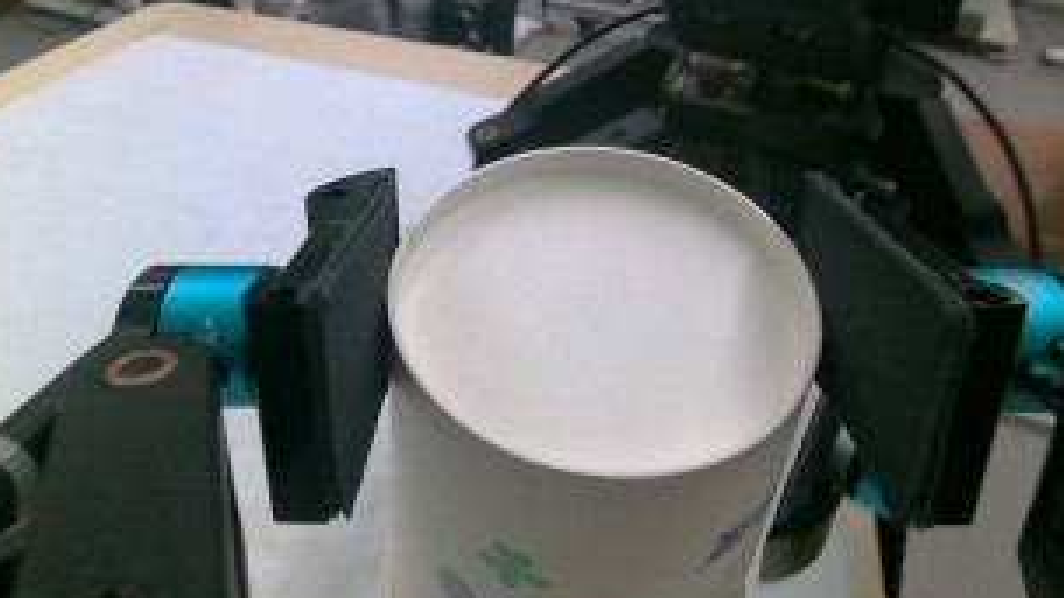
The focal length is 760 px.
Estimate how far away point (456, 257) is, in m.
0.096
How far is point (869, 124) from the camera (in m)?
0.169
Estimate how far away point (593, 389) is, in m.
0.082
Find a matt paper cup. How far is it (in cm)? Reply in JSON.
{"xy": [603, 299], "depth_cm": 9.1}
